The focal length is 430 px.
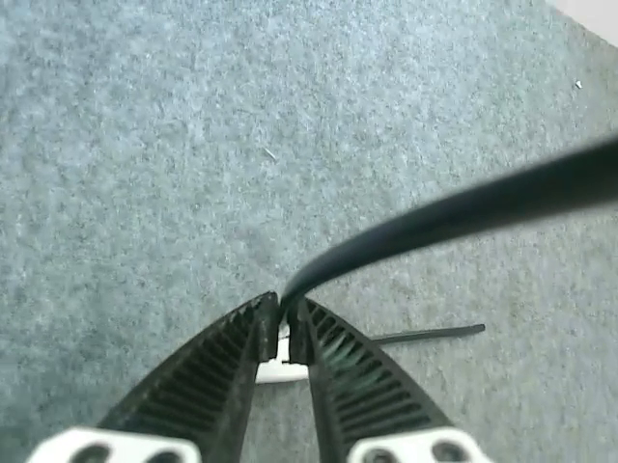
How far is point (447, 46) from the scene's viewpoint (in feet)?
1.147

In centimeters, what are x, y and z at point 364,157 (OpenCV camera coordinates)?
(3.0, -4.9, 28.8)

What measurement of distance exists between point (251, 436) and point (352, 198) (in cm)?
14.7

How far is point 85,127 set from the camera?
21.5 cm

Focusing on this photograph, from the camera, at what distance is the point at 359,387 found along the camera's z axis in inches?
3.66

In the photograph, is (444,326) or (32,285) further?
(444,326)

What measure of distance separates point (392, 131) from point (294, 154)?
80 mm

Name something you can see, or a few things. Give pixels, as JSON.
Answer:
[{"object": "thin black wire", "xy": [425, 335]}, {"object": "small white plug", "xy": [280, 365]}]

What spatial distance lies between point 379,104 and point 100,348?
226 millimetres

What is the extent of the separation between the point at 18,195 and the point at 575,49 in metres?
0.487

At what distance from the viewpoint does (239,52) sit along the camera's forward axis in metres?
0.264

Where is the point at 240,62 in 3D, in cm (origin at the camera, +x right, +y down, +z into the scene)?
(-4.7, -10.2, 26.2)

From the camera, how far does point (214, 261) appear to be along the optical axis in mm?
228

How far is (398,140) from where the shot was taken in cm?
30.4

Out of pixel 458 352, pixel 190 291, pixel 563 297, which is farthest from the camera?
pixel 563 297

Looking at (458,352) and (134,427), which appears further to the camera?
(458,352)

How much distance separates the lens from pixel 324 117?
0.921 ft

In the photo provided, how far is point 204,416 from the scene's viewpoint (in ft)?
0.274
